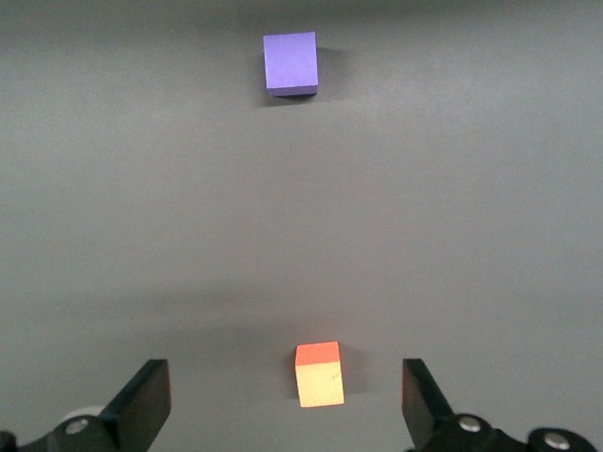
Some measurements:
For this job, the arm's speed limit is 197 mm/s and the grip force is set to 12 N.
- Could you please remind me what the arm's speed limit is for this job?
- The arm's speed limit is 197 mm/s.
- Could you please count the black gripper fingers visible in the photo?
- Two gripper fingers.
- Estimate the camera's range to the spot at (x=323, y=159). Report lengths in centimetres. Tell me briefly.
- Estimated at 54 cm.
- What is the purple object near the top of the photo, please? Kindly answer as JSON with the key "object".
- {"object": "block"}
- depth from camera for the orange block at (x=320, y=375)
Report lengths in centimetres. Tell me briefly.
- 53 cm from the camera.
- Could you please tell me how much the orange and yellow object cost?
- Sorry, the photo can't tell me.
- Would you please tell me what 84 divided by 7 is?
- It is 12.
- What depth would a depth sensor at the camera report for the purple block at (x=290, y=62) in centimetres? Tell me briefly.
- Roughly 47 cm.
